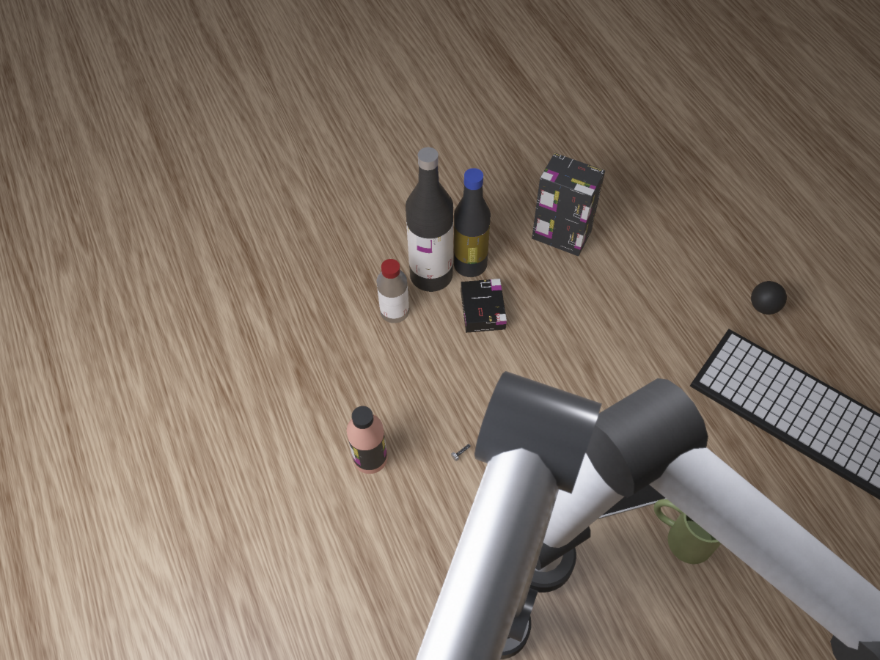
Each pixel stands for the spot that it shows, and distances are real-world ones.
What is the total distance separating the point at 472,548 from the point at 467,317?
87.7cm

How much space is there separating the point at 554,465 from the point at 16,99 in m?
1.607

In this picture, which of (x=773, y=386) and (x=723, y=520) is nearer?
(x=723, y=520)

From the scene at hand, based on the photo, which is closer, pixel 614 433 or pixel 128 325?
pixel 614 433

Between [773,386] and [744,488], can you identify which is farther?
[773,386]

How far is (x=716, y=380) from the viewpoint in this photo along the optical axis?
1376mm

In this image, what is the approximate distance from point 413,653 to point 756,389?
26.45 inches

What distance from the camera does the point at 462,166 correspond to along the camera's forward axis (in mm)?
1641

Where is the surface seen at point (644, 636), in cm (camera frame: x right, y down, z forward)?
(28.4, 42.4, 118.2)

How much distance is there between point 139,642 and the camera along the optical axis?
1183 mm

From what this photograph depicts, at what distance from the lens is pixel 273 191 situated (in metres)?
1.610

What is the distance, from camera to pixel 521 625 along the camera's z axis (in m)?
1.051

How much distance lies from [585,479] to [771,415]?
24.81 inches

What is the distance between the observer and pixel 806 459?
1.318 metres

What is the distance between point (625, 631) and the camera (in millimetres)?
1185

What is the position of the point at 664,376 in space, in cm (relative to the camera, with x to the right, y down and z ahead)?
(36.7, 7.6, 139.6)

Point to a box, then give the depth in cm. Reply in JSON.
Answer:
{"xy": [567, 203], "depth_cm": 142.6}

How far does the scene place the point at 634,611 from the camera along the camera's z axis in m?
1.199
